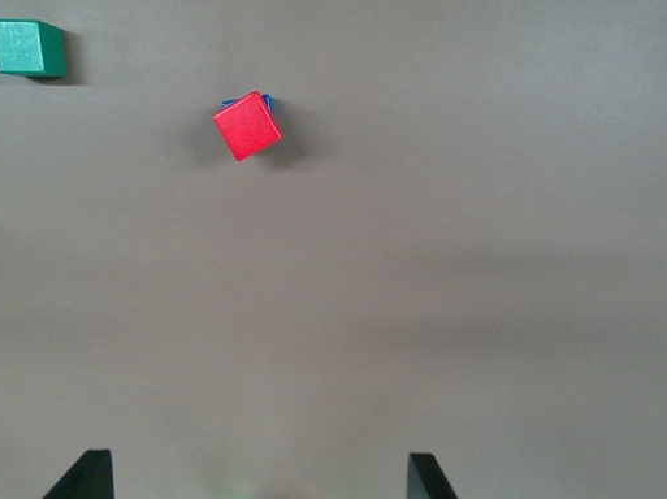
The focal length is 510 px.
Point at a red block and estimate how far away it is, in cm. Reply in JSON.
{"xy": [247, 125], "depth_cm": 47.9}
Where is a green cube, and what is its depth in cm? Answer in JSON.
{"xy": [27, 46], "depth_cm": 49.5}
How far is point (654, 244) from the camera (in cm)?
60.4
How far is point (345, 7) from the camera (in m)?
0.53
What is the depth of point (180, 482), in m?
0.71
